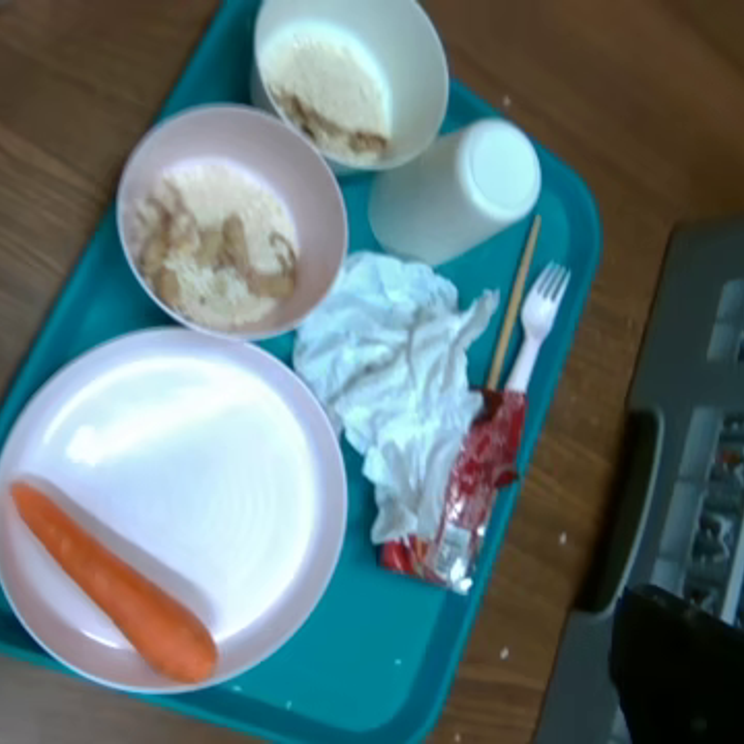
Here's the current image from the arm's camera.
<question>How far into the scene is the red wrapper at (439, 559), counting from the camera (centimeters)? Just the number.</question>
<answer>38.7</answer>
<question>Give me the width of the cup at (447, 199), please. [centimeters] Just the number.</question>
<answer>5.8</answer>
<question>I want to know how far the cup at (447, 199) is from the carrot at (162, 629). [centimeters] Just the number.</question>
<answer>26.4</answer>
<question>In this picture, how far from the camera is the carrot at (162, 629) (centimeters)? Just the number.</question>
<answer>32.7</answer>
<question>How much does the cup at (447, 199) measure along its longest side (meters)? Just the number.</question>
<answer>0.101</answer>
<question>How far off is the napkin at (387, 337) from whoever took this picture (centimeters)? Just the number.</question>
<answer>38.8</answer>
